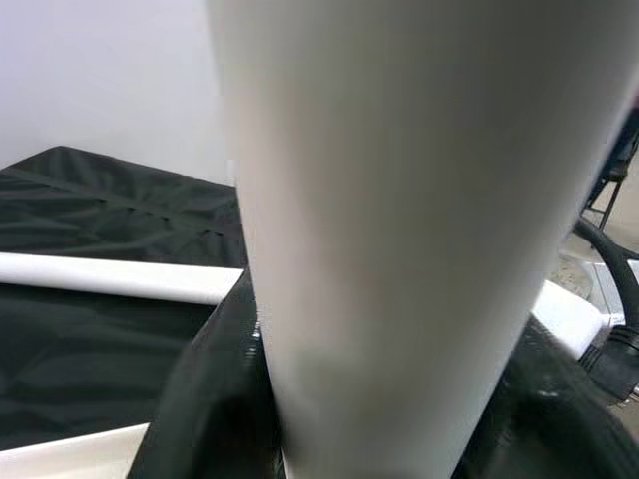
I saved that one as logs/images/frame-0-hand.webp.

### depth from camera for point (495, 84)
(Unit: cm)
3.7 cm

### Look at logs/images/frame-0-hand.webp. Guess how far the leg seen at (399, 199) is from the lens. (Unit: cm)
4.3 cm

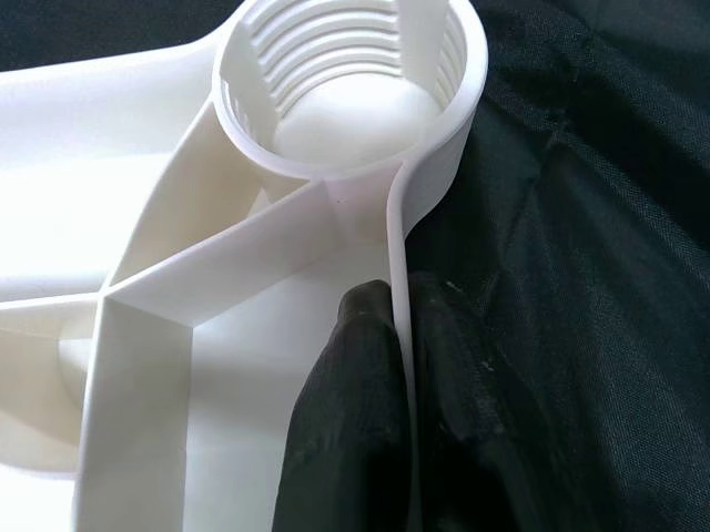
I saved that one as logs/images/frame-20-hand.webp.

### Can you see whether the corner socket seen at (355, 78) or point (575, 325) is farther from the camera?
the corner socket seen at (355, 78)

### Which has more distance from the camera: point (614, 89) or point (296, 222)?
point (614, 89)

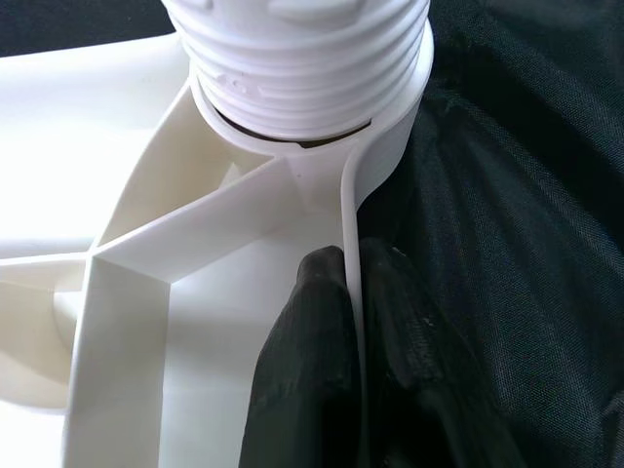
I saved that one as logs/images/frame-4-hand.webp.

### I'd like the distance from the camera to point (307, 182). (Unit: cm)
10.8 cm

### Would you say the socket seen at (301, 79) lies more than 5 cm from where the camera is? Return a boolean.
true

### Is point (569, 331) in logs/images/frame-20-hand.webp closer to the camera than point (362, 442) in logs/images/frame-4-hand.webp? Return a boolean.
false

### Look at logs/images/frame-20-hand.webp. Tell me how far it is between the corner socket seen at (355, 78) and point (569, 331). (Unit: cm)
9.7 cm

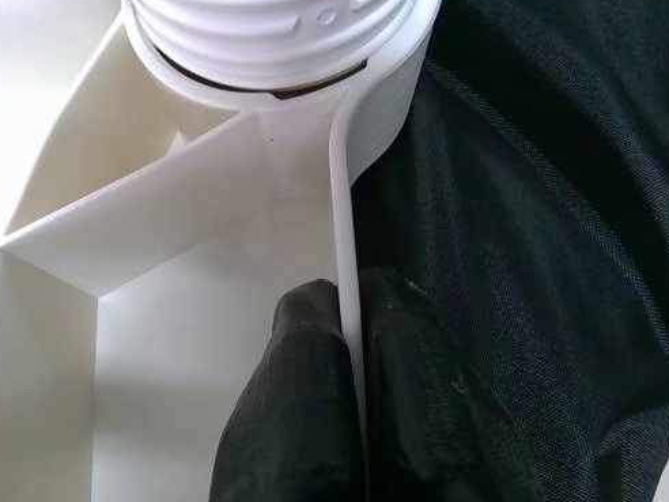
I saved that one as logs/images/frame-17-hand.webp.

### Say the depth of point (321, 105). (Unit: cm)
9.5 cm

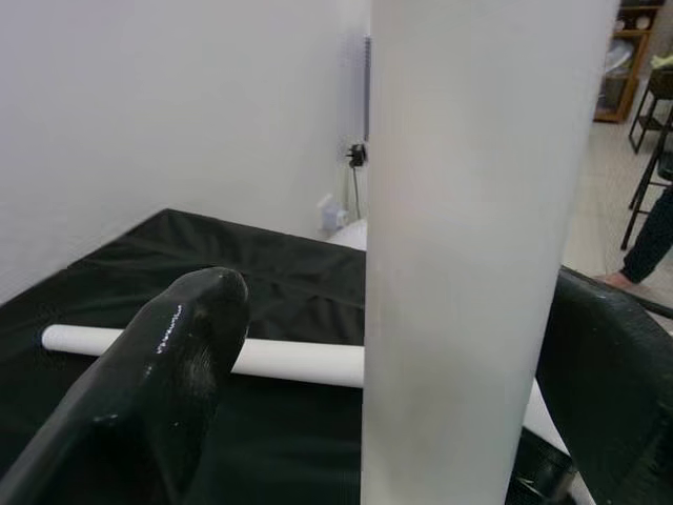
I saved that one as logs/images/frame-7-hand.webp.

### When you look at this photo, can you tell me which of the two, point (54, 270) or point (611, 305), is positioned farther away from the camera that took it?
point (54, 270)

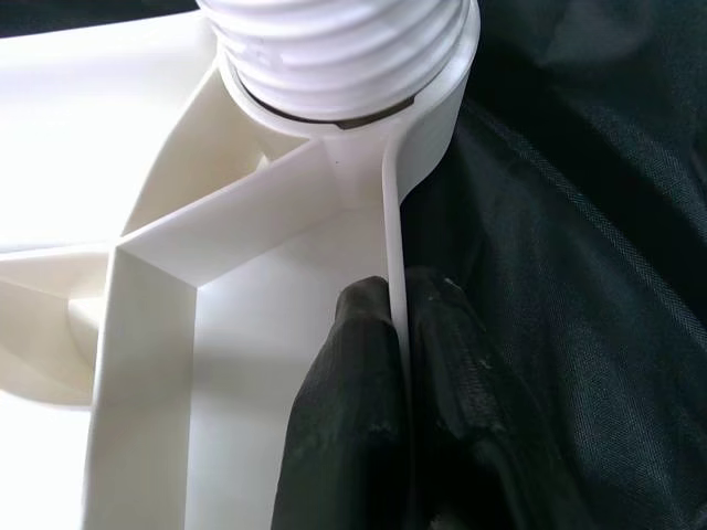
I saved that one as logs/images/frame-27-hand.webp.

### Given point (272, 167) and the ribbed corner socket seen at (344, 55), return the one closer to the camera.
the ribbed corner socket seen at (344, 55)

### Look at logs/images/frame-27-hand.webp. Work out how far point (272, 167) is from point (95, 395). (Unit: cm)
6.5 cm

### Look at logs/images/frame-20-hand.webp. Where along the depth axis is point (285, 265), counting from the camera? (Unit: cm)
11.8 cm

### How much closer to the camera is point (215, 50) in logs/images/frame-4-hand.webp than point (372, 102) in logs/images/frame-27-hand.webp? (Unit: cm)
2.5 cm

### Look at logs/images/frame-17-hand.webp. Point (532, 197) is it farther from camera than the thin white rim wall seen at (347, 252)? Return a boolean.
true

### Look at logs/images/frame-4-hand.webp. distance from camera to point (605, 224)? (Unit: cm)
10.8 cm

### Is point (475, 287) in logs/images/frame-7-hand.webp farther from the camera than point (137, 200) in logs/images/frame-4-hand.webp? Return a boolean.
false

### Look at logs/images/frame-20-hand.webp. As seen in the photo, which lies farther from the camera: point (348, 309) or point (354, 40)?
point (354, 40)

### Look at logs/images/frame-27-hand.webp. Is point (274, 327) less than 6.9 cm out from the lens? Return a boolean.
false

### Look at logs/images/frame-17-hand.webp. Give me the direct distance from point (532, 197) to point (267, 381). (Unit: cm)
8.2 cm

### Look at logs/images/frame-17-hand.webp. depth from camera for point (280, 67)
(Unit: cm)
8.8 cm

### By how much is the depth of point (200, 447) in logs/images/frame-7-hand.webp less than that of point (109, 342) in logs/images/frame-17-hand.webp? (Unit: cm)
5.6 cm

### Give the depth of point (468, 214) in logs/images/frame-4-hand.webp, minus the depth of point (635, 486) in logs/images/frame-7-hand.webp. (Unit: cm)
5.3 cm

